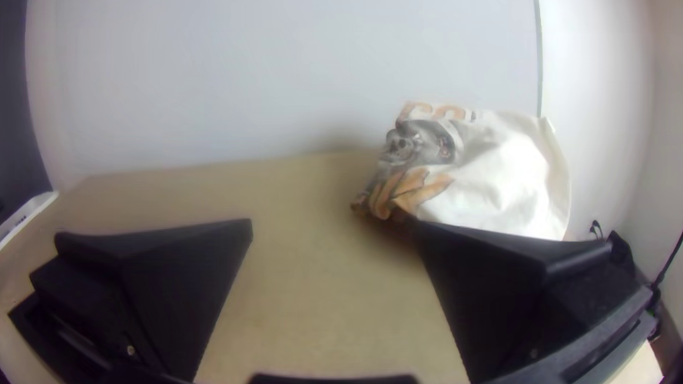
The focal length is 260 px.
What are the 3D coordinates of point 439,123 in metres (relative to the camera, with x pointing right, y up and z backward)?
(0.130, 0.088, -0.324)

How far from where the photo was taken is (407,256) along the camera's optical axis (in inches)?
10.84

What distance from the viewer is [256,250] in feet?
1.008

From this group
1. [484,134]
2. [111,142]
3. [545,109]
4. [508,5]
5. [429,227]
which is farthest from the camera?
[111,142]

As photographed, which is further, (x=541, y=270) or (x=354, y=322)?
(x=354, y=322)

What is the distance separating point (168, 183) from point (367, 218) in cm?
46.6

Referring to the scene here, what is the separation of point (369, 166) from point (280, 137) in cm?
30.8

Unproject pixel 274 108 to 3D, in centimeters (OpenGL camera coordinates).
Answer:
(-17.5, 21.5, -64.8)

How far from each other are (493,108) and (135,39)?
1.109m

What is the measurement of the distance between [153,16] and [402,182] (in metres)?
0.834

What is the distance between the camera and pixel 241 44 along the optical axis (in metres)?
0.563

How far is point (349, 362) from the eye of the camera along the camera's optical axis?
176mm

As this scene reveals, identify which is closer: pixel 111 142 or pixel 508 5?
pixel 508 5

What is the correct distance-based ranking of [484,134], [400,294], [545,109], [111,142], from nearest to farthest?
1. [400,294]
2. [484,134]
3. [545,109]
4. [111,142]

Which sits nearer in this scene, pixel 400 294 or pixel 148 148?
pixel 400 294

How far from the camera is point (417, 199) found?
0.797 feet

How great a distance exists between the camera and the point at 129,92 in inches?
24.32

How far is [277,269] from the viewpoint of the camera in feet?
0.914

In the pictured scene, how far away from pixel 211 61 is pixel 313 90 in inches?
11.64

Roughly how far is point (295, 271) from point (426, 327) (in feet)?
0.480

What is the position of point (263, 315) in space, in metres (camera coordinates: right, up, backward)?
(-0.072, -0.118, -0.223)

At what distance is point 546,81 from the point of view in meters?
0.561

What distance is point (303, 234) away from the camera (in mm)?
330
